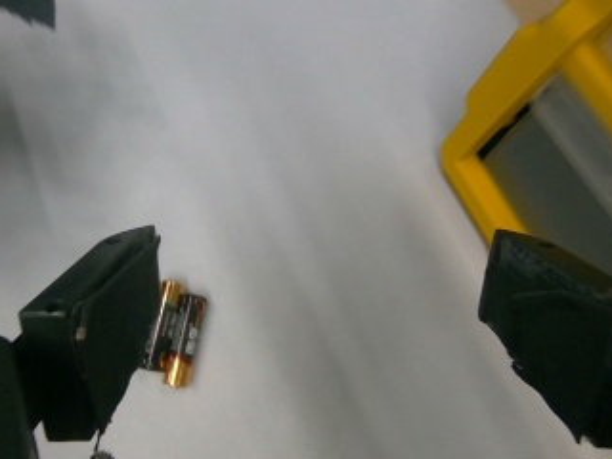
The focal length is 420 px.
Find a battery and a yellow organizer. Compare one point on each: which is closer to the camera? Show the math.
Battery: at (194, 301), depth ≈ 23.2 cm
Yellow organizer: at (565, 146), depth ≈ 19.2 cm
Depths: 19.2 < 23.2
Answer: yellow organizer
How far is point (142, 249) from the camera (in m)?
0.09
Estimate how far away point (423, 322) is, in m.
0.25
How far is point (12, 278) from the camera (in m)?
0.24
